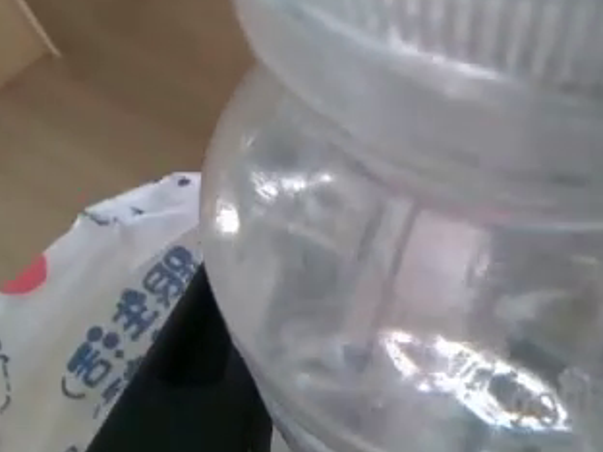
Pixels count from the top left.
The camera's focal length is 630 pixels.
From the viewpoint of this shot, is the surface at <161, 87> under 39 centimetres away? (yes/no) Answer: no
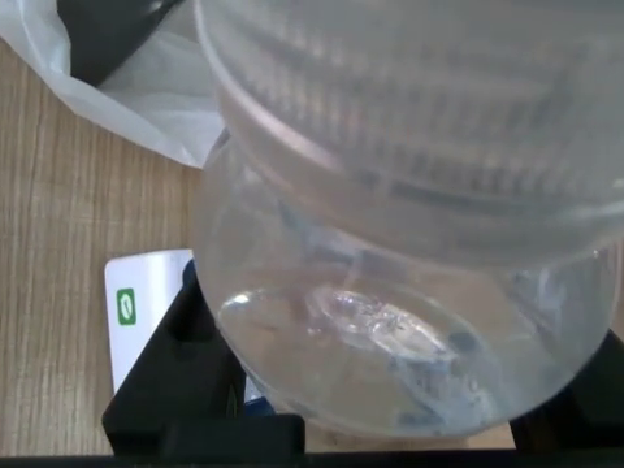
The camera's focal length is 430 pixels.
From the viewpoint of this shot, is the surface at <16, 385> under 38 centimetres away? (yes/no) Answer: yes
